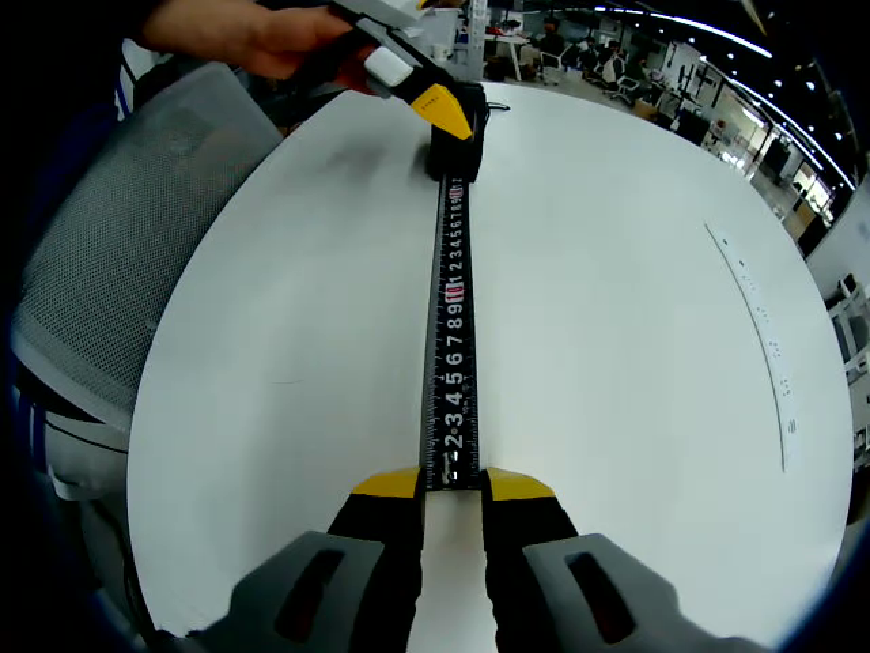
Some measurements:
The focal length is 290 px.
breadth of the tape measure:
2 cm.
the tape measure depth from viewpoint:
12 cm.
